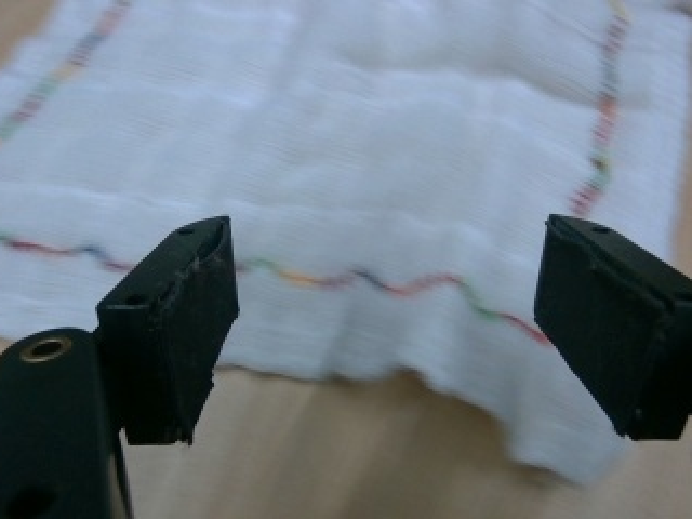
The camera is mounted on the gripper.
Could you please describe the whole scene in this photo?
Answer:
A white cloth with multicoloured stitching near its edges lies slightly rumpled on a light tan surface. Two black gripper fingers reach into view from the left and right. The picture is somewhat blurry.
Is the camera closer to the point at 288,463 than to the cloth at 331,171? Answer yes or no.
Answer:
yes
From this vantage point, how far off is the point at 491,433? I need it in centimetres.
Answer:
12.6 cm
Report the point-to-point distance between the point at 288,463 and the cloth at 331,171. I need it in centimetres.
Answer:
9.4 cm
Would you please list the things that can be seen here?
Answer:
I can see a white cloth with colourful stitching, a light tan surface and two black gripper fingers.
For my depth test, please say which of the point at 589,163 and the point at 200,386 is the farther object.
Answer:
the point at 589,163
